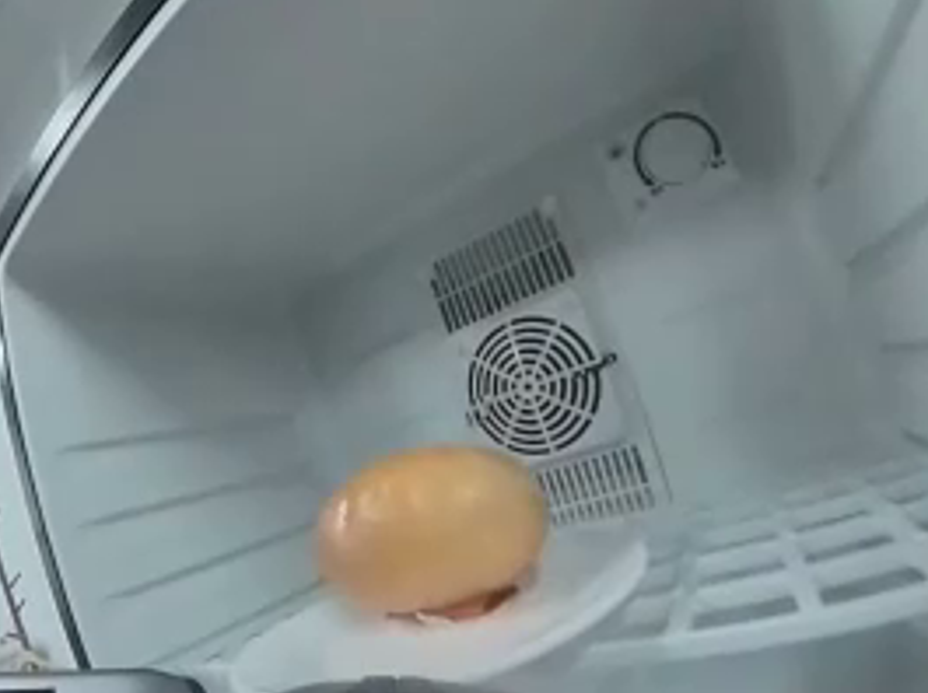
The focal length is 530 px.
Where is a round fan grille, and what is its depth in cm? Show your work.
Location: (537, 372)
Endpoints: (472, 372), (601, 402)
Size in the image = √((601 - 472)² + (402 - 372)²) = 132 px
True size ≈ 8.0 cm
Distance from the camera = focal length × true size / size in the image = 530 × 8.0 / 132 = 32.1 cm
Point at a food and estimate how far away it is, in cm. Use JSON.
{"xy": [435, 533], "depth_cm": 15.4}
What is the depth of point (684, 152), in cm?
24.4
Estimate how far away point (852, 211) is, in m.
0.168
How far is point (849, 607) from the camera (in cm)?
10.0
